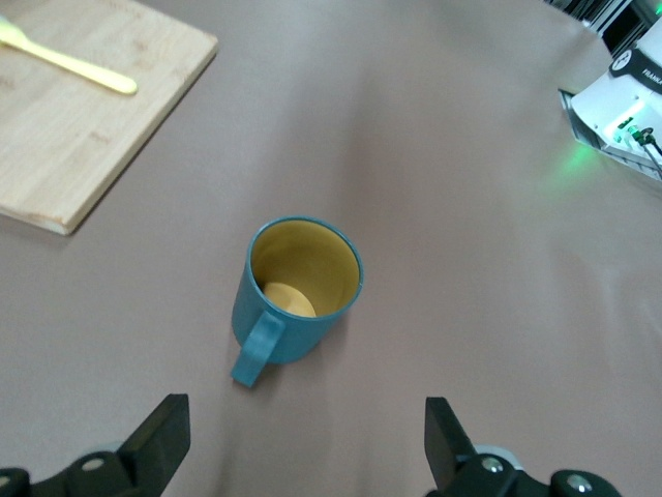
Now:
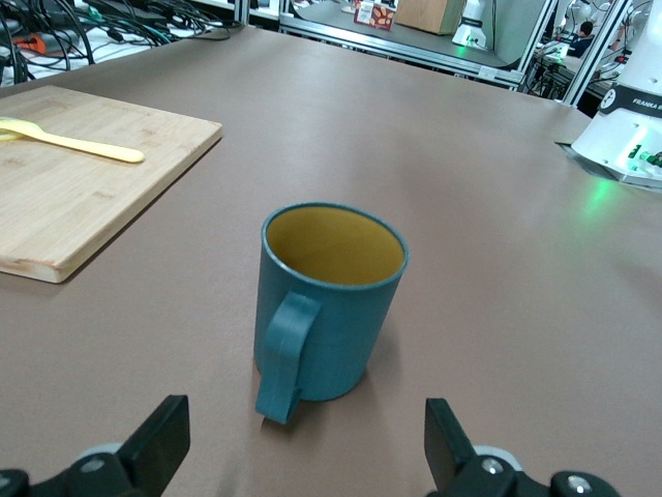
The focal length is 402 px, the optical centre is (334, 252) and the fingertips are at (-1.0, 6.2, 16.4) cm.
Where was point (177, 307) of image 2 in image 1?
[171, 266]
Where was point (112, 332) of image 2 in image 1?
[116, 289]
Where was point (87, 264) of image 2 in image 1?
[90, 214]
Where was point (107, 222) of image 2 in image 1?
[105, 173]
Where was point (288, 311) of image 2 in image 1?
[261, 328]
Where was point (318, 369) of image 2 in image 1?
[280, 351]
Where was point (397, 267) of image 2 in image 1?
[352, 294]
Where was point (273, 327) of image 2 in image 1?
[250, 340]
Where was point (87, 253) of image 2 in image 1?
[90, 204]
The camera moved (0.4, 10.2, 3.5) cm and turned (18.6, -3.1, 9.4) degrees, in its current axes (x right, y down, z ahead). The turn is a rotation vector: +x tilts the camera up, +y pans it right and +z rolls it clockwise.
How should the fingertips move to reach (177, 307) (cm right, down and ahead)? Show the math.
Match in image 1: (171, 266)
Lens distortion: small
Without the rotation = (171, 266) rotated by (-18.6, 3.1, -9.4) degrees = (200, 428)
Disparity in y = 428 - 307 = 121 px
Pixels from centre = 428 - 252 = 176 px
Depth = (focal length × move down - pixels from centre × move ahead) / disparity = (402 × 10.2 - 176 × 3.5) / 121 = (4100.4 - 616) / 121 = 3484.4 / 121 = 28.8 cm
Right of the camera = (x - centre x) × depth / focal length = (177 - 334) × 28.8 / 402 = -11.2 cm
Down from the camera = (y - centre y) × depth / focal length = (307 - 252) × 28.8 / 402 = 3.9 cm
From the fingertips = (right, down, depth) - fingertips = (-11.2, 3.9, 28.8) - (-1.0, 6.2, 16.4) = (-10.2, -2.3, 12.4) cm
Is that point where the fingertips would close? no
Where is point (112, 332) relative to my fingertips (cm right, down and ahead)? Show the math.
Match in image 1: (116, 289)
Lens distortion: small
Without the rotation = (116, 289) rotated by (-18.6, 3.1, -9.4) degrees = (144, 464)
Disparity in y = 464 - 332 = 132 px
Pixels from centre = 464 - 252 = 212 px
Depth = (focal length × move down - pixels from centre × move ahead) / disparity = (402 × 10.2 - 212 × 3.5) / 132 = (4100.4 - 742) / 132 = 3358.4 / 132 = 25.4 cm
Right of the camera = (x - centre x) × depth / focal length = (112 - 334) × 25.4 / 402 = -14.0 cm
Down from the camera = (y - centre y) × depth / focal length = (332 - 252) × 25.4 / 402 = 5.1 cm
From the fingertips = (right, down, depth) - fingertips = (-14.0, 5.1, 25.4) - (-1.0, 6.2, 16.4) = (-13.0, -1.1, 9.0) cm
Is that point where the fingertips would close? no
